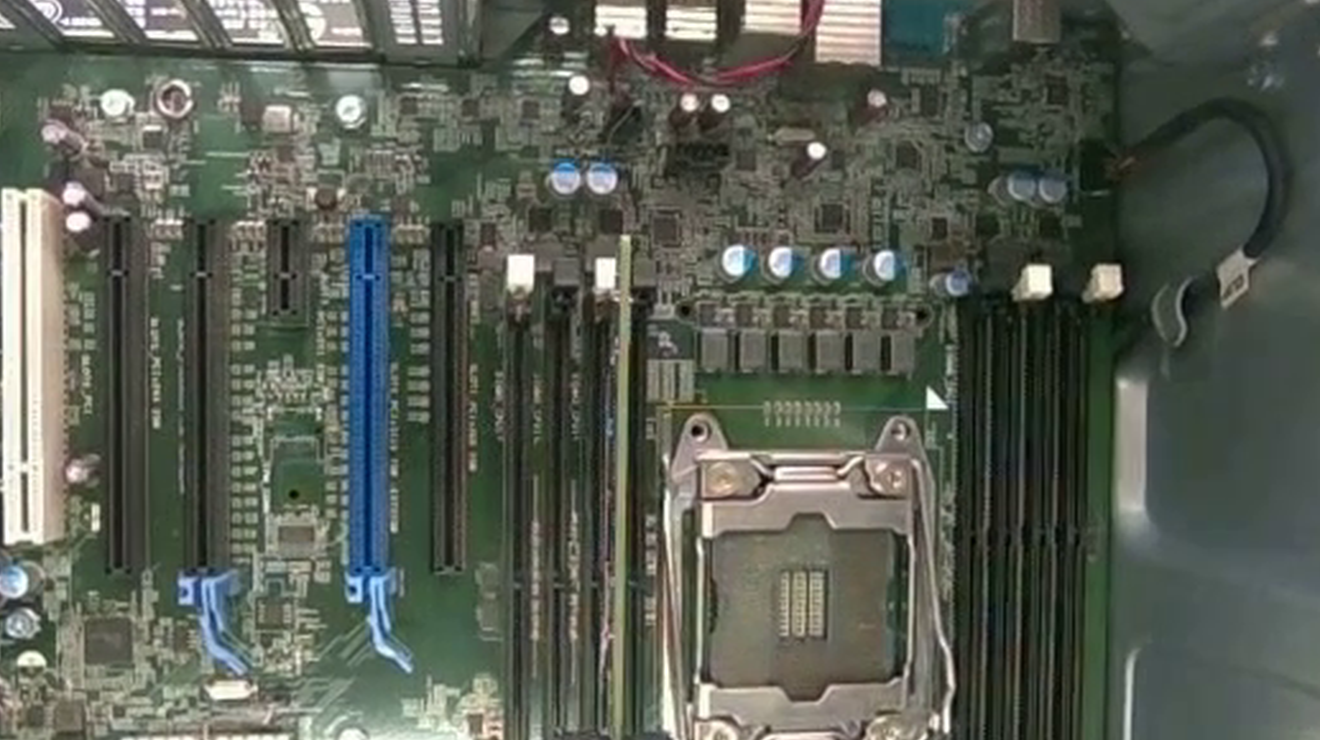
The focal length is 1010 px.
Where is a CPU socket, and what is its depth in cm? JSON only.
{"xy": [797, 572], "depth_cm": 27.6}
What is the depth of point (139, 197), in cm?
25.9
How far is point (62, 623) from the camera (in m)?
0.259
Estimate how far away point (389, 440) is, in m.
0.266
